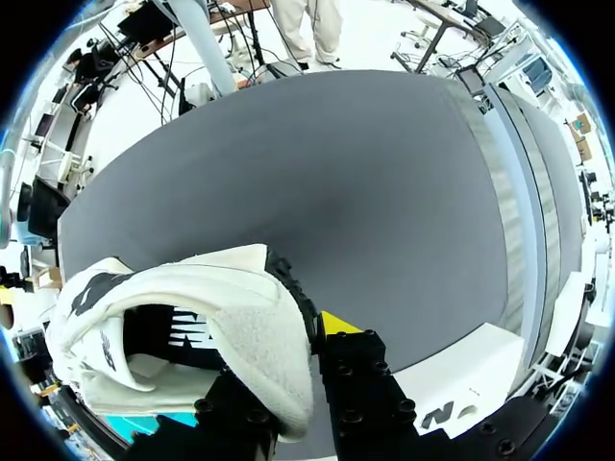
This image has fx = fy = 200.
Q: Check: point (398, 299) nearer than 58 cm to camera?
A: yes
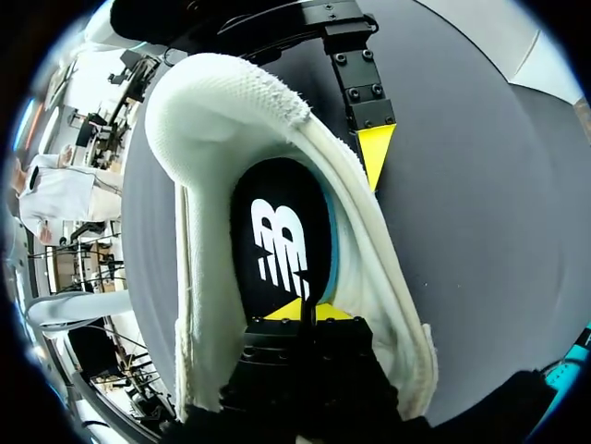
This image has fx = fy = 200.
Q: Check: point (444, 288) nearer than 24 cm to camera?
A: yes
